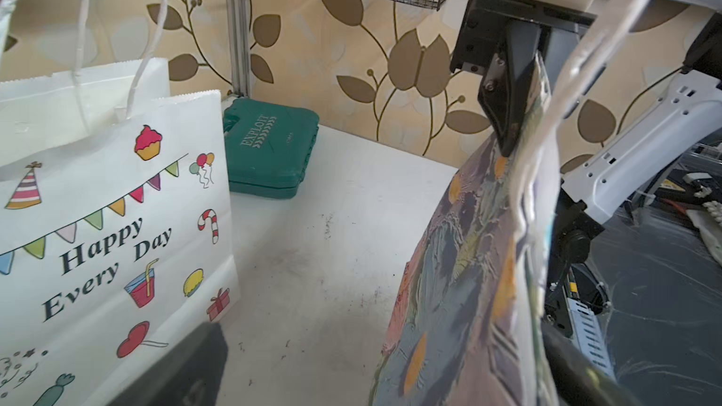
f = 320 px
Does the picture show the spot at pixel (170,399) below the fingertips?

Yes.

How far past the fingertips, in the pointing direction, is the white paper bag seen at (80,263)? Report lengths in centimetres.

9.8 cm from the fingertips.

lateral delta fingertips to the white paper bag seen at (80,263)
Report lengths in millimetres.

About 199 mm to the left.

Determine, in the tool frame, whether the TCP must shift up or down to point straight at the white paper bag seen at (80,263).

Shift down.

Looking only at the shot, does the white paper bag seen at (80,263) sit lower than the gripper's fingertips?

No.

